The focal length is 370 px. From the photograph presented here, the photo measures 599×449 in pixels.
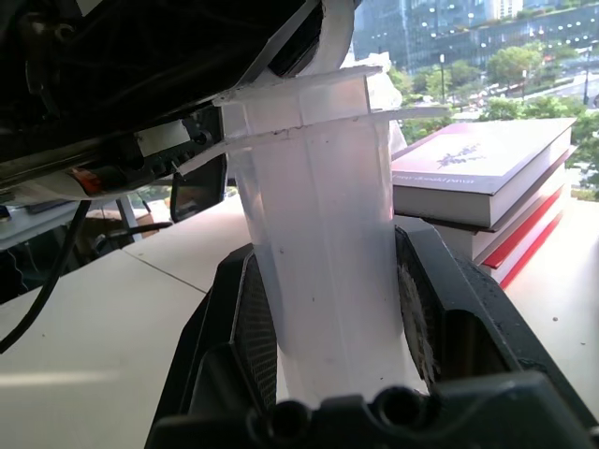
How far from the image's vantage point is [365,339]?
0.285 feet

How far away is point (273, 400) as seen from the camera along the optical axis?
3.24 inches

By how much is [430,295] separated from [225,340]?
0.119 ft

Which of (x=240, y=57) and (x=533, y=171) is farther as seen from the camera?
(x=533, y=171)

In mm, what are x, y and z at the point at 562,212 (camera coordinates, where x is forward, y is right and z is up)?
(465, 337, 14)

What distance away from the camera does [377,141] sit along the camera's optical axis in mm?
76

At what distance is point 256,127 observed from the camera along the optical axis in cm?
7.4

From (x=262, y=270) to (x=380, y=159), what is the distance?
0.036 metres

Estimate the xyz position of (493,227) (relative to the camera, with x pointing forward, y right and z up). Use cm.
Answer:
(32.2, 17.3, -0.3)

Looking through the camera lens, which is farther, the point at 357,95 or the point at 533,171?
the point at 533,171

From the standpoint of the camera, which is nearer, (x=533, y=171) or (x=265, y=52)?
(x=265, y=52)

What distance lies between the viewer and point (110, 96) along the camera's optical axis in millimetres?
79

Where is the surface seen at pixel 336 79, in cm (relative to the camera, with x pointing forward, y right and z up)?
(7.2, 0.8, 2.8)

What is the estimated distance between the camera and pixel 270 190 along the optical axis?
7.6 centimetres

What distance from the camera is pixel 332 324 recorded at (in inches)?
3.33

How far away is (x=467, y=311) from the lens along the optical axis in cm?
5.9

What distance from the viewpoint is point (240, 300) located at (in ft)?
0.240

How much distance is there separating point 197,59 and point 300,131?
0.084 feet

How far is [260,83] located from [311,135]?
0.048 feet

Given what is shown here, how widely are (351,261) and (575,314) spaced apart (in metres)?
0.324
